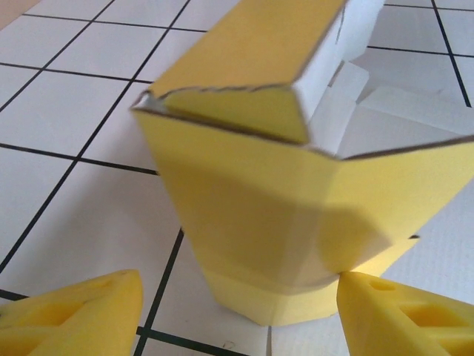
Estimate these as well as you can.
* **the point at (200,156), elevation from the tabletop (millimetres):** 126
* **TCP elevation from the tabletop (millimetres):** 73
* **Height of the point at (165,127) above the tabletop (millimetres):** 132
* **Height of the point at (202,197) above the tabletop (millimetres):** 111
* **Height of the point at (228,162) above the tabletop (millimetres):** 126
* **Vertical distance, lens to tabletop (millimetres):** 170
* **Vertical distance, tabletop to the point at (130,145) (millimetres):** 0
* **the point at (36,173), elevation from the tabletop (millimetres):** 0
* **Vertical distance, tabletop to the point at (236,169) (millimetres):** 124
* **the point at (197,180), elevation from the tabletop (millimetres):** 117
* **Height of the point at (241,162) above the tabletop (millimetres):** 127
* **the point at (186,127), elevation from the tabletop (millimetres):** 133
